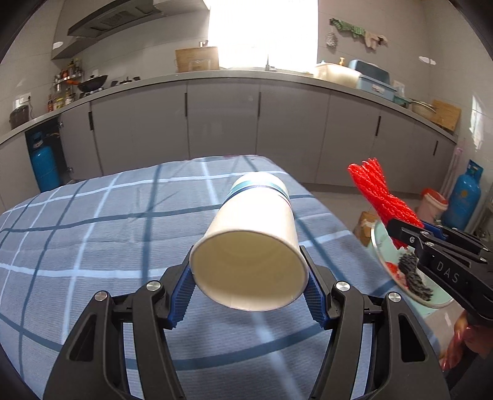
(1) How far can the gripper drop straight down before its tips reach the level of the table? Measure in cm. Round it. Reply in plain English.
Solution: The fingertips are 7 cm off the table.
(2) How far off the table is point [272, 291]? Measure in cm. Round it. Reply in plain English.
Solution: Measured up from the table, point [272, 291] is at 8 cm.
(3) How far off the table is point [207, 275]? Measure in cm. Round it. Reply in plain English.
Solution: Point [207, 275] is 8 cm above the table.
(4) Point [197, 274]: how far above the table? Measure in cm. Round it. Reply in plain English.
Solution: Point [197, 274] is 8 cm above the table.
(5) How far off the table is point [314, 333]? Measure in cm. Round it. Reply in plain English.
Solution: Relative to the table, the height of point [314, 333] is 0 cm.
